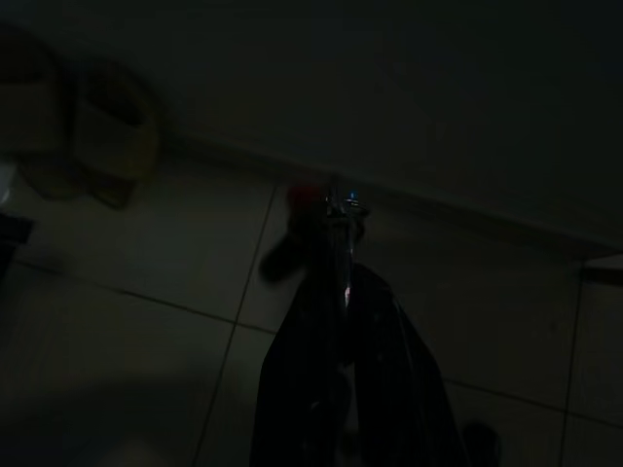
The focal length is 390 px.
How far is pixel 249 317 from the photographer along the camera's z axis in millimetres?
681

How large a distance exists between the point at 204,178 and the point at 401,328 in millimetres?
732

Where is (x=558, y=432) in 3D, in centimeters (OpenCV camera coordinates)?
(41.2, 32.7, 64.9)

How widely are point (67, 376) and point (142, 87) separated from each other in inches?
22.56

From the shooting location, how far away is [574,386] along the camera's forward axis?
2.189 ft

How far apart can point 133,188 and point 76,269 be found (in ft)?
0.708

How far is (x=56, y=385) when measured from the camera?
0.748 m

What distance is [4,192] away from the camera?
68.2 centimetres

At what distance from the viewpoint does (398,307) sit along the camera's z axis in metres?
0.081

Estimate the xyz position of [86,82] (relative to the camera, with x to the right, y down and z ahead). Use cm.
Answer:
(-30.9, -21.2, 52.3)

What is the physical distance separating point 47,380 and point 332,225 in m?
0.881

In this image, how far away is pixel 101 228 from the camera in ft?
2.483

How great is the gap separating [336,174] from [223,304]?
0.986 ft

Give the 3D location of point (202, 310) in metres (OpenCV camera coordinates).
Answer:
(-0.194, 0.130, 0.690)

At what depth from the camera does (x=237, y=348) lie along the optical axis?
26.47 inches

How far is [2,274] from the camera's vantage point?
29.23 inches

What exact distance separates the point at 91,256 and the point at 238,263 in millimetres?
300

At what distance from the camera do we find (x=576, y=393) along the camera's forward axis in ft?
2.181
